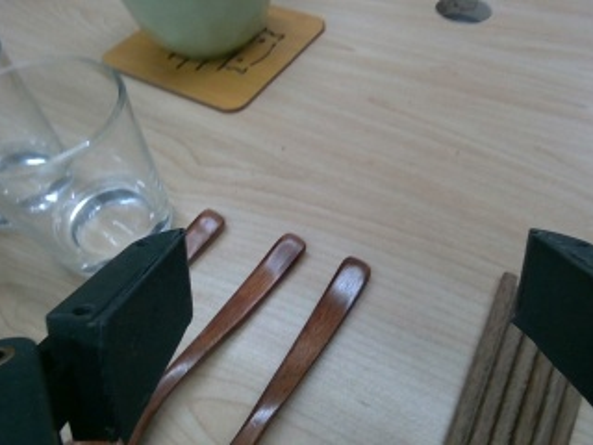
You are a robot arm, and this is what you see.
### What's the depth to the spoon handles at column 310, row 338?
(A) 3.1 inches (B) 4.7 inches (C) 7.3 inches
(C)

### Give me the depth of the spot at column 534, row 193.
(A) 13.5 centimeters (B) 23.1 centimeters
(B)

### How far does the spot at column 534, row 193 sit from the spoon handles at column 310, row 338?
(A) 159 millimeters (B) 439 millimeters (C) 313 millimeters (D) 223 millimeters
(A)

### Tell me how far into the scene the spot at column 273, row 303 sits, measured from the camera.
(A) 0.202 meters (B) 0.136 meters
(A)

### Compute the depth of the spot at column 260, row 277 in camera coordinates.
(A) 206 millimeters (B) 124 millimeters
(A)

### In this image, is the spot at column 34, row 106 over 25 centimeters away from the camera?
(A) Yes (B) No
(B)

